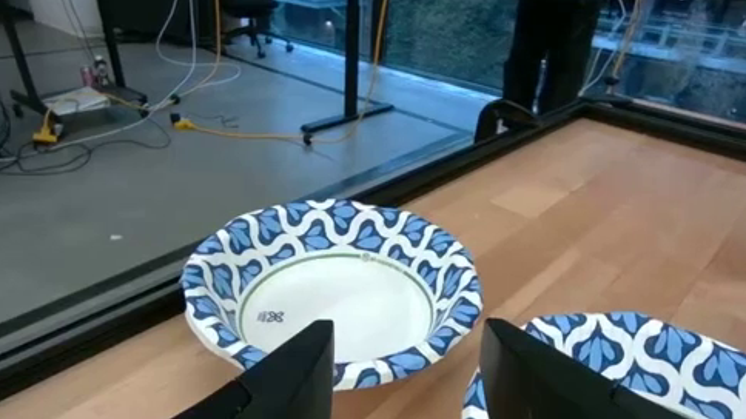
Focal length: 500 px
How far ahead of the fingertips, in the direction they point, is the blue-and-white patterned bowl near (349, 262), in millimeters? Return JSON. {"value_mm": 251}
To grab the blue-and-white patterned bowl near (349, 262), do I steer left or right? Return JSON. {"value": "left"}
